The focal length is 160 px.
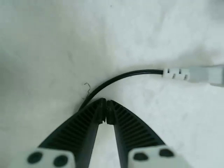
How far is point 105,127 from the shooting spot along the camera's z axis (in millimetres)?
131

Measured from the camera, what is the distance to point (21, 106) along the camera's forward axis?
12.5 cm

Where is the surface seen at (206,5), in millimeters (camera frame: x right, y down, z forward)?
(61, -53, 106)

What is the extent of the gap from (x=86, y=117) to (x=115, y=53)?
49 millimetres

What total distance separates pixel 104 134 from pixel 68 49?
74mm

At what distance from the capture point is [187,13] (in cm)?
10.8

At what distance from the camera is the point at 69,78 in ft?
0.393

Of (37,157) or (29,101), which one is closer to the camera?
(37,157)

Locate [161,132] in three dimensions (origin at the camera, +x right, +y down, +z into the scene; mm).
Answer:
(39, 41, 134)

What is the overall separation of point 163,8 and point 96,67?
6.1cm

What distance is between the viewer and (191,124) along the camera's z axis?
0.131 metres

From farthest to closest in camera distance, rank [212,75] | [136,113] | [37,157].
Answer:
[136,113] → [212,75] → [37,157]

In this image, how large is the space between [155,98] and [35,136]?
10.4cm

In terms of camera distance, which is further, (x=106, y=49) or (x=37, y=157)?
(x=106, y=49)

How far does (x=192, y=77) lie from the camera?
0.103m

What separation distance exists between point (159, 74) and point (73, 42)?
6.8 cm

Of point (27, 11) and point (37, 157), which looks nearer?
point (37, 157)

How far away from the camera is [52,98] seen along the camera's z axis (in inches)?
4.88

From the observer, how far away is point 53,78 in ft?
0.392

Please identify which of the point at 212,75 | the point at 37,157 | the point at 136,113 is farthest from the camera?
the point at 136,113

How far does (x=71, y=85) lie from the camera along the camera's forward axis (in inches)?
4.77

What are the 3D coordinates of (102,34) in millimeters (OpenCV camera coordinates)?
(-9, -35, 110)

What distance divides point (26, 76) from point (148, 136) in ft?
0.319
